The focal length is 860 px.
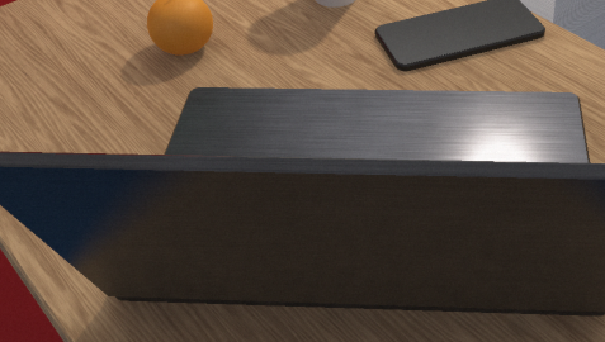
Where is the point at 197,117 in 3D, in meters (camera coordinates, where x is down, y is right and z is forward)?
(-0.046, -0.089, 0.745)

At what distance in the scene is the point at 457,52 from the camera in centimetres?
78.5

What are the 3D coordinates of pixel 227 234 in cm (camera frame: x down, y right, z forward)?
(3.5, -4.1, 48.2)

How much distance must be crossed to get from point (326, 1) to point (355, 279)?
0.416 metres

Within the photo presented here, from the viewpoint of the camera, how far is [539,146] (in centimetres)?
67.3

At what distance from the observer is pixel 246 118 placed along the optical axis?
0.737m

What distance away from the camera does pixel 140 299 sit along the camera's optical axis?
0.614 metres

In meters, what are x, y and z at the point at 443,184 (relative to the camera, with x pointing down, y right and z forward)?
(0.006, 0.065, 0.394)

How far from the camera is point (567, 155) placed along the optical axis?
66.2cm

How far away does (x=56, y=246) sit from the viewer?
1.721 feet

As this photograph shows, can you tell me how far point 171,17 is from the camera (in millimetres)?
798

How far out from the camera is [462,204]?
41.4cm

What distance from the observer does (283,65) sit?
0.810 metres

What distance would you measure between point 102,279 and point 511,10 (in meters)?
0.475

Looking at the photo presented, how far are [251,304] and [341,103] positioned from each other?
21.5 cm
